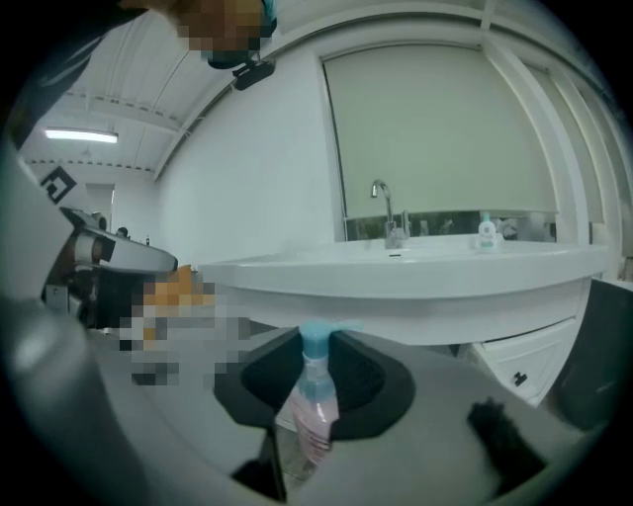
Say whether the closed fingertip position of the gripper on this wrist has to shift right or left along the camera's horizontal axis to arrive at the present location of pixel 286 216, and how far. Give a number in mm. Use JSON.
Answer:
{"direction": "left", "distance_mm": 176}

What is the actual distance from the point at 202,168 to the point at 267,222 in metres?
1.18

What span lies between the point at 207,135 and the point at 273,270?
2.00 m

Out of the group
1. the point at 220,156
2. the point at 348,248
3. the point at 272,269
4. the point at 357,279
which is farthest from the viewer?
the point at 220,156

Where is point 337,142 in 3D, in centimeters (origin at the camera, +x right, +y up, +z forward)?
(11.8, 70.9, 82.1)

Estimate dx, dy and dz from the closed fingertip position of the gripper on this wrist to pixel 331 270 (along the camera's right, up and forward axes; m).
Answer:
(0.022, 0.032, 0.075)

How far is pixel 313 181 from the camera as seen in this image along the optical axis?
0.72 m

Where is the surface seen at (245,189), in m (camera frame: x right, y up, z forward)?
(-0.505, 0.440, 0.914)

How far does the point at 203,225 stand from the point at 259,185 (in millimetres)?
802

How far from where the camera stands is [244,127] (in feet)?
2.95

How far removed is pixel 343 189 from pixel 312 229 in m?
0.33

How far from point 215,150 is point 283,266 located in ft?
5.29

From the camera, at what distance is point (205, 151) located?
1154mm

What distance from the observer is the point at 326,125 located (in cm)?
71.9

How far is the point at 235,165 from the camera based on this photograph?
0.95 m

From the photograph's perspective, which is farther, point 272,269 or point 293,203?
point 293,203

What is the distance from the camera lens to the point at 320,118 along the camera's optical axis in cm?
66.9

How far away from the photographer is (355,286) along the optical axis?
0.565 ft

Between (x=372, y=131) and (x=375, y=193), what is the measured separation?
62.0 centimetres

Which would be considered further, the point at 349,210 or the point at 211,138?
the point at 211,138

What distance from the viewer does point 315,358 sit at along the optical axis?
94 millimetres

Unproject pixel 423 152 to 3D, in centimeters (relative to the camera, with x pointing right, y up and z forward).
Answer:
(58.1, 56.0, 63.1)

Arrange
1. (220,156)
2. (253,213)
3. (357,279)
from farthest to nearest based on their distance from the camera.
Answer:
(220,156), (253,213), (357,279)

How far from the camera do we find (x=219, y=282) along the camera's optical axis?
0.978ft

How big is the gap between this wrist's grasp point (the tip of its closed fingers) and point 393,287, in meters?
0.10

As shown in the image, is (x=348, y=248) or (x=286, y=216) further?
(x=286, y=216)
